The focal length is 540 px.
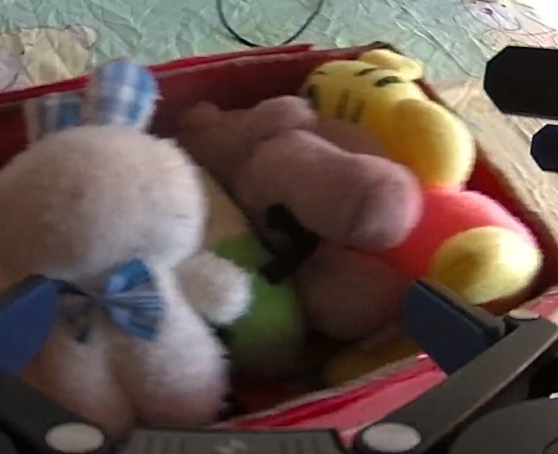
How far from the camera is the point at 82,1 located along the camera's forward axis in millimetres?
551

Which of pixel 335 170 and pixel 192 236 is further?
pixel 335 170

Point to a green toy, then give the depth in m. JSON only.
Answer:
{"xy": [268, 297], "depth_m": 0.231}

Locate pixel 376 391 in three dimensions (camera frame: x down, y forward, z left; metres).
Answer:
(0.061, 0.191, -0.036)

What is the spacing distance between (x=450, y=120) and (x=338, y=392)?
0.133 meters

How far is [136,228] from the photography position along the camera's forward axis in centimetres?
17.2

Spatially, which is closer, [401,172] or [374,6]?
[401,172]

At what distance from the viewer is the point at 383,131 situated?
0.246m

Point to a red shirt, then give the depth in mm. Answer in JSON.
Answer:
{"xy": [457, 219], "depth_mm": 230}

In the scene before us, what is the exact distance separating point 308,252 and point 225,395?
72 millimetres

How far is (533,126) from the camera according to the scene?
1.616ft

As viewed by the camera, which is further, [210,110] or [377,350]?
[210,110]

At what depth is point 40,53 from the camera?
48.0 cm

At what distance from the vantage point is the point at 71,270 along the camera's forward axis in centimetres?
16.6

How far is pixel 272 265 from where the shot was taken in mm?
234

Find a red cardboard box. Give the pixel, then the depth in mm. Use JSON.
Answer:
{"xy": [533, 227], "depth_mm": 236}

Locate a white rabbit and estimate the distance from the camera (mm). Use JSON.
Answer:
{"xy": [110, 247], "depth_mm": 168}

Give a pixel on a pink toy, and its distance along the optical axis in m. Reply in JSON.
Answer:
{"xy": [311, 167], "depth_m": 0.221}

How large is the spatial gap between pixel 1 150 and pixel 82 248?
145 millimetres

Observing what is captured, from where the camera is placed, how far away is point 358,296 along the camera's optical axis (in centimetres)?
23.1

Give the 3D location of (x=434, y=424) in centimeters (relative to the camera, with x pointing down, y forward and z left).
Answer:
(2.8, 6.9, -2.1)

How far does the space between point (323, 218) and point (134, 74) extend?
10.9cm
